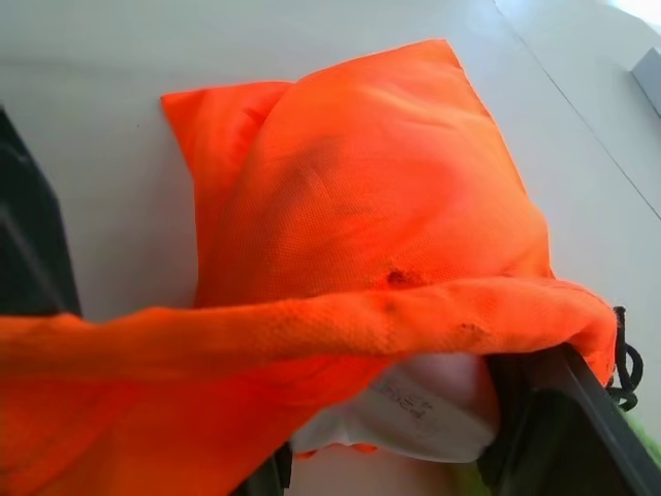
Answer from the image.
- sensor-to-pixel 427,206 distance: 0.079 meters
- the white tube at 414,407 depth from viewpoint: 0.069 meters
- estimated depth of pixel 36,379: 0.056 meters
